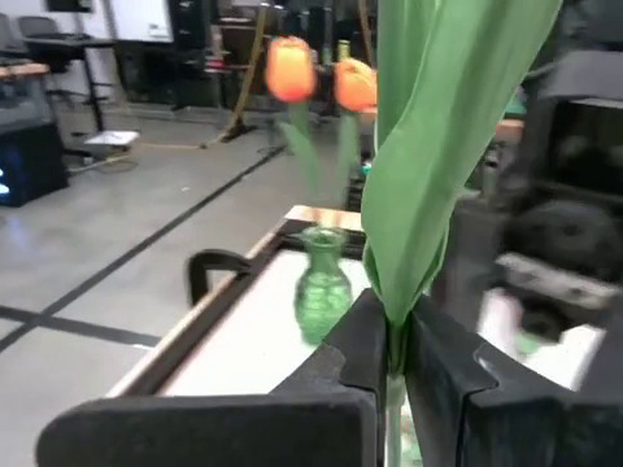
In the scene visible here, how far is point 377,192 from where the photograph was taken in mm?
91

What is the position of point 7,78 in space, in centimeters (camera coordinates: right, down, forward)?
(-207.1, -106.3, 309.7)

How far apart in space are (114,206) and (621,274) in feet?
10.93

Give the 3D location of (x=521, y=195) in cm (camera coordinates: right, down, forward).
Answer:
(9.0, -1.6, 17.2)

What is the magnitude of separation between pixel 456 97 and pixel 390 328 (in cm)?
4.8

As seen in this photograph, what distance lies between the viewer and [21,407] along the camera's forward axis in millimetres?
1512

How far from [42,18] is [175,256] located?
2.78 m

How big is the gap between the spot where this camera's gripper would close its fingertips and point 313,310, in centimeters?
37.0

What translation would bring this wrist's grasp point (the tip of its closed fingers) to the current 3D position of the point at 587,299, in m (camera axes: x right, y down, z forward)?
(0.094, 0.007, 0.056)

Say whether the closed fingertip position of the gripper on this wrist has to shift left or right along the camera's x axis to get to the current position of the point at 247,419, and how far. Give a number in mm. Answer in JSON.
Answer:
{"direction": "left", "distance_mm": 27}

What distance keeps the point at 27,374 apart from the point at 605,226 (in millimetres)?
1972

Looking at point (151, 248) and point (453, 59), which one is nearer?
point (453, 59)

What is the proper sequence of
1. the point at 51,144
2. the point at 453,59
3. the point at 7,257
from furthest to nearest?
the point at 51,144
the point at 7,257
the point at 453,59

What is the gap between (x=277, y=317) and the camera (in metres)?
0.55

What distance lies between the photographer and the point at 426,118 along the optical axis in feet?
0.26

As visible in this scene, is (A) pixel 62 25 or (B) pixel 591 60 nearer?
(B) pixel 591 60

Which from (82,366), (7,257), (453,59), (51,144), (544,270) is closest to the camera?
(453,59)

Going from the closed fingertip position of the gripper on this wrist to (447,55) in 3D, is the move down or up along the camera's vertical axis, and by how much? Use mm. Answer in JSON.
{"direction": "up", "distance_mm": 53}

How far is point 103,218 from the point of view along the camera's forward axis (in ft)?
9.64

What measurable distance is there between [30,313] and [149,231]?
34.88 inches

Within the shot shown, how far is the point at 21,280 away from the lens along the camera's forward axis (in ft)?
7.42

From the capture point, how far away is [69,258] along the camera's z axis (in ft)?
8.04

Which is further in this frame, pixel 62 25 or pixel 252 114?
pixel 252 114

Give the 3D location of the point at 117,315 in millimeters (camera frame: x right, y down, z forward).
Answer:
(-862, 370, 1970)

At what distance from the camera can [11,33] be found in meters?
3.51

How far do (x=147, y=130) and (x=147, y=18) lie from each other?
47.80 inches

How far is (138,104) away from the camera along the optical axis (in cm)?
528.0
